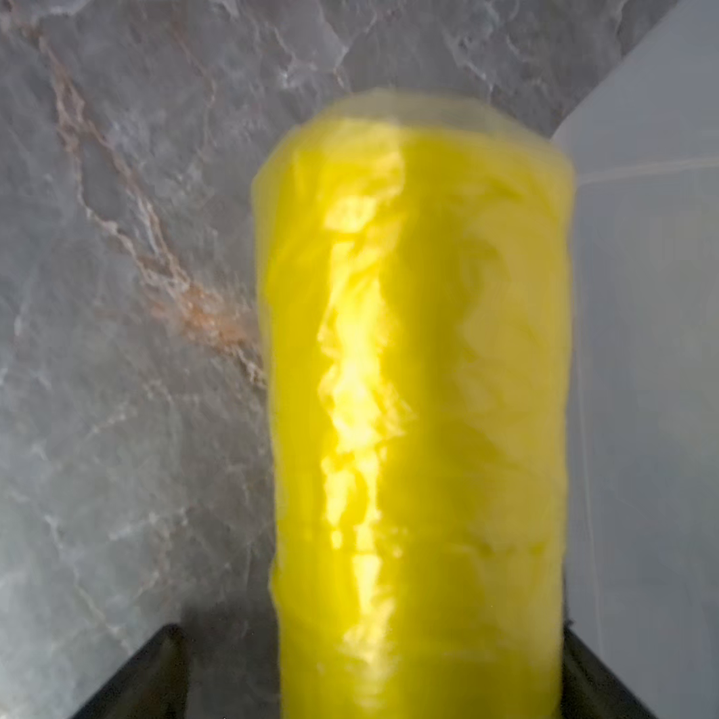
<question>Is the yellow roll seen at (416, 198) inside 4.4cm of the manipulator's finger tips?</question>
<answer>No</answer>
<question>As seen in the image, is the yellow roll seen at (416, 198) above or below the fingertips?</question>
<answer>Above</answer>
